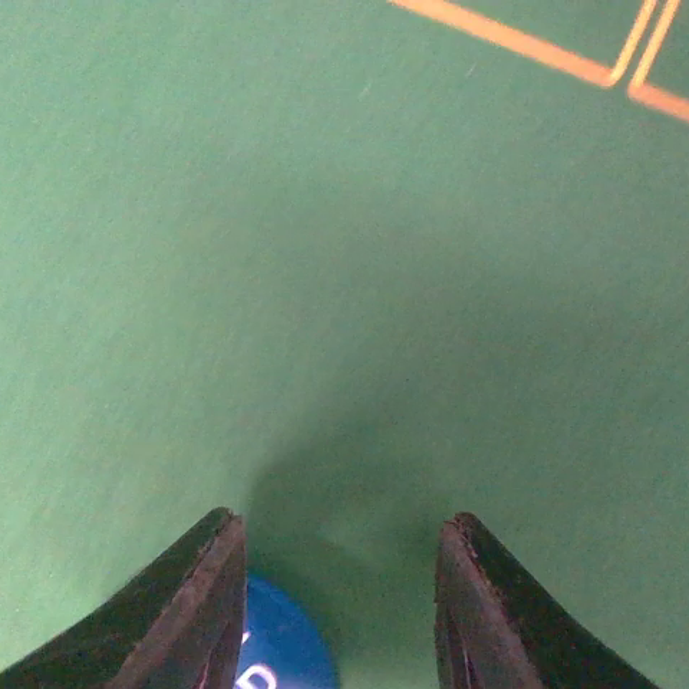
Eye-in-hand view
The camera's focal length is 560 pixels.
Question: What distance is the blue disc seen at (x=284, y=652) from the robot's fingertips, in centimetres?
Answer: 2.3

